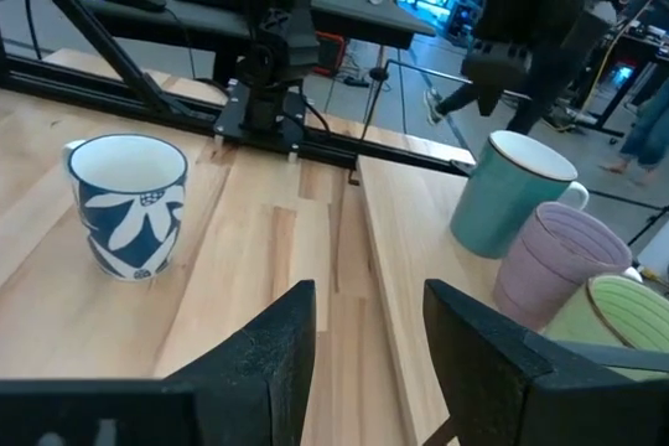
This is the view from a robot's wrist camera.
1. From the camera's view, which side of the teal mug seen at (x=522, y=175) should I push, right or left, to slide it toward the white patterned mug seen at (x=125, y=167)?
Right.
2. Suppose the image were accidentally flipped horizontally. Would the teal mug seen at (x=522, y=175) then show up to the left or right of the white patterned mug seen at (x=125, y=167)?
Left.
